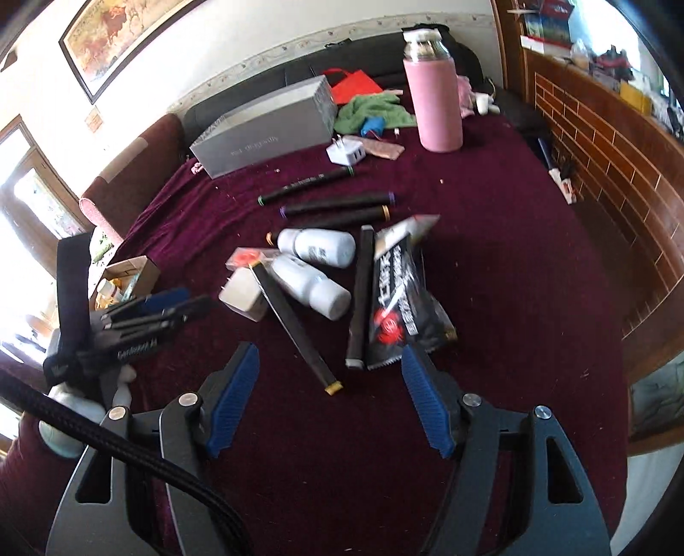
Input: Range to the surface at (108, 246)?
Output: 152.9 centimetres.
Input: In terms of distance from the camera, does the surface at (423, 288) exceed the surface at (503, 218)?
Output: No.
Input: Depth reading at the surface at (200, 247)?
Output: 36.8 centimetres.
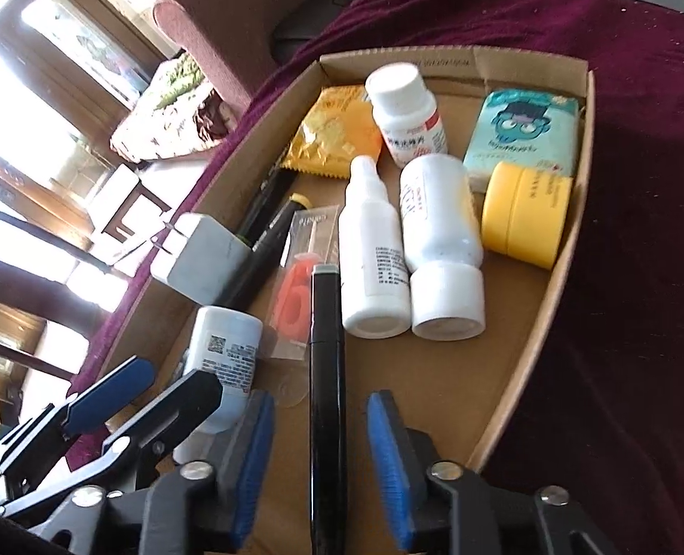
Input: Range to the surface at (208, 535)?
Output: 5.9 centimetres.
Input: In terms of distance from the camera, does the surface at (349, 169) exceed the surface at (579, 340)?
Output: Yes.
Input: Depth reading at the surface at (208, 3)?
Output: 86.9 centimetres.
